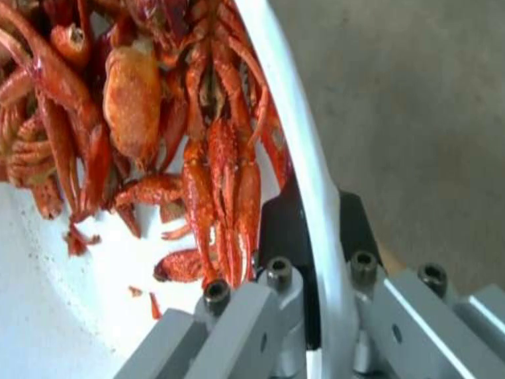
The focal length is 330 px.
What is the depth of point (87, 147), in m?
0.147
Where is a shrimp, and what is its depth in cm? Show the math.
Pixel: (127, 89)
Opposite edges: (103, 102), (160, 106)
Size in pixels = sqrt((160 - 103)^2 + (106 - 102)^2) = 57 px
Actual size: about 2.2 cm
Depth = focal length * actual size / size in pixels = 330 * 2.2 / 57 = 12.7 cm
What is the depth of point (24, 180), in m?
0.163
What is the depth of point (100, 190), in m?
0.153
